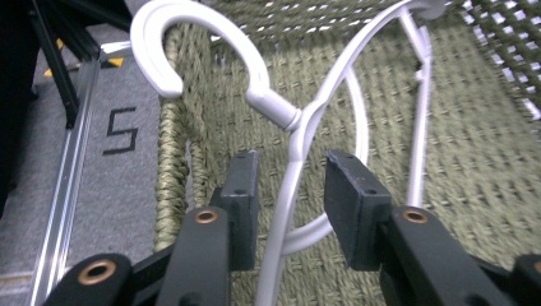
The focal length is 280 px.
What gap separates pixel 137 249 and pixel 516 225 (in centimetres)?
85.9

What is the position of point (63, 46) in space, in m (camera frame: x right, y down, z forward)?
(-0.820, -0.422, 1.084)

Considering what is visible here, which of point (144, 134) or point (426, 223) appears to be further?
point (144, 134)

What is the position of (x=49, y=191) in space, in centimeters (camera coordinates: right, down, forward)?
(-72.9, 12.7, 90.2)

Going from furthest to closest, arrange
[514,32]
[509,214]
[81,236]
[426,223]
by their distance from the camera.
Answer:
[81,236] > [514,32] > [509,214] > [426,223]

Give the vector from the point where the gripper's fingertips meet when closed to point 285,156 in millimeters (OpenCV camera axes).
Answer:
(2, -5, 103)

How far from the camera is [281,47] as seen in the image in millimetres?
261

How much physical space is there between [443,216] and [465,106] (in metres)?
0.098

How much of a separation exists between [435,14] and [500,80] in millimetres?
83

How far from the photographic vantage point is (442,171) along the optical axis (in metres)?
0.204

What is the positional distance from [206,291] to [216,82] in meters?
0.225

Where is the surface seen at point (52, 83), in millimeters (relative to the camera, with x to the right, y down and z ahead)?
(-868, -278, 1094)

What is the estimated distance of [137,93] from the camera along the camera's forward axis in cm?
105.6

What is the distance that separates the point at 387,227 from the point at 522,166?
0.200 meters

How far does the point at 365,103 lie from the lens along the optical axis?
23.3cm

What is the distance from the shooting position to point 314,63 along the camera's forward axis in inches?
9.94

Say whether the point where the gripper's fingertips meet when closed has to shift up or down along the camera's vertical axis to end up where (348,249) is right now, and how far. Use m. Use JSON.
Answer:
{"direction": "down", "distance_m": 0.021}

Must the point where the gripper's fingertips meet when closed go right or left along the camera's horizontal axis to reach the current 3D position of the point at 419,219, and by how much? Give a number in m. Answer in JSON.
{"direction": "right", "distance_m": 0.028}

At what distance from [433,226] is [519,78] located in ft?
0.771

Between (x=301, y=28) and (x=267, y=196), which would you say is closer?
(x=267, y=196)

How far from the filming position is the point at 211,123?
19.9 centimetres

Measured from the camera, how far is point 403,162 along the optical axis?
210mm

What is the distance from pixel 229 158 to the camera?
218 mm

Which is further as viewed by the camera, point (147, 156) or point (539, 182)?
point (147, 156)

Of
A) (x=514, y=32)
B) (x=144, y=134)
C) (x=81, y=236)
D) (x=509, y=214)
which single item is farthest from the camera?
(x=144, y=134)

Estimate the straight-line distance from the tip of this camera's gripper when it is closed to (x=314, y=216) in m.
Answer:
0.093

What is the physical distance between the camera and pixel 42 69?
1.121 meters
